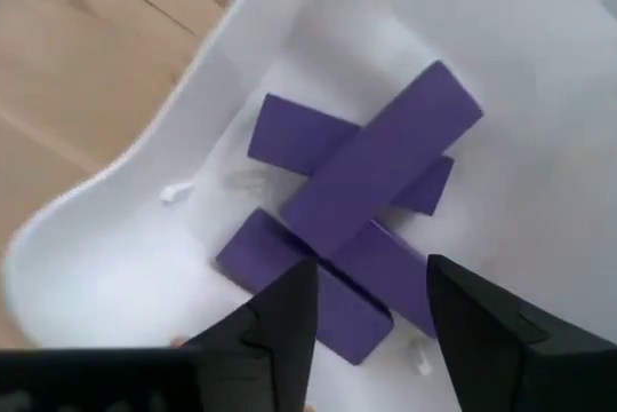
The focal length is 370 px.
Estimate the true distance between the purple block at (430, 115) and the white bin at (567, 218).
[a] 2 in
[b] 3 in
Answer:
[b]
How wide does the purple block at (430, 115) measure?
[a] 1 in
[b] 2 in
Answer:
[a]
Please compare the purple block at (430, 115) and the white bin and say which is nearer to the camera.
[a] the white bin
[b] the purple block
Answer:
[b]
What would the purple block at (430, 115) measure tip to tip?
[a] 2 in
[b] 3 in
Answer:
[b]
